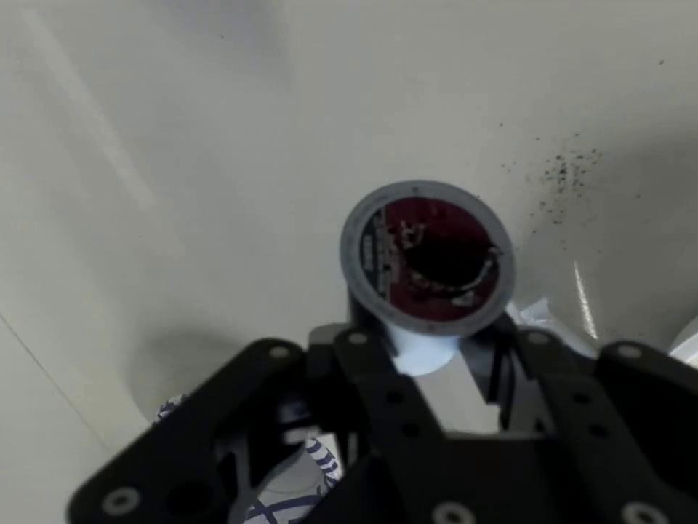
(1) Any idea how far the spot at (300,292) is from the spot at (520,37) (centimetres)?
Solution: About 18 cm
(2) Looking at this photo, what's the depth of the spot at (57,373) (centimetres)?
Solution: About 44 cm
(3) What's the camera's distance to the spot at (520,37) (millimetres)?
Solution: About 225 mm
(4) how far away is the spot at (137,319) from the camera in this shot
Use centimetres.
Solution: About 38 cm
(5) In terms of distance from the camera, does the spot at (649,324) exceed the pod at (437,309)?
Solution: Yes
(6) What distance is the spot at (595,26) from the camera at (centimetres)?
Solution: About 22 cm
